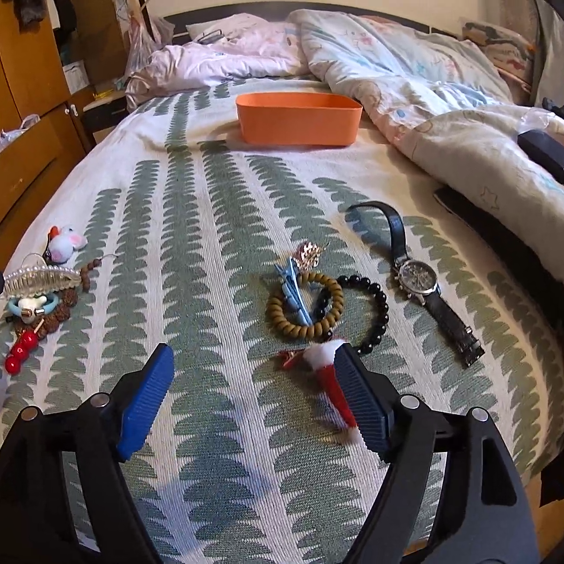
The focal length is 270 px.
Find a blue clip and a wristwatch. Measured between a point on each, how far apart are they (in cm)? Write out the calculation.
Blue clip: pixel (292, 292), depth ~ 19.5 cm
Wristwatch: pixel (417, 277), depth ~ 19.7 cm
Gap in the image plane ~ 11.1 cm
Depth gap = 19.7 - 19.5 = 0.2 cm
Distance = sqrt(gap in the image plane**2 + depth gap**2) = sqrt(11.1**2 + 0.2**2) = 11.1 cm
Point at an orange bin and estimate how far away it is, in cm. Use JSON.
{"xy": [273, 118], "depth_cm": 33.0}
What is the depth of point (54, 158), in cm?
90.4
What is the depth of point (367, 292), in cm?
20.3
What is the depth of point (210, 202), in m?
0.301
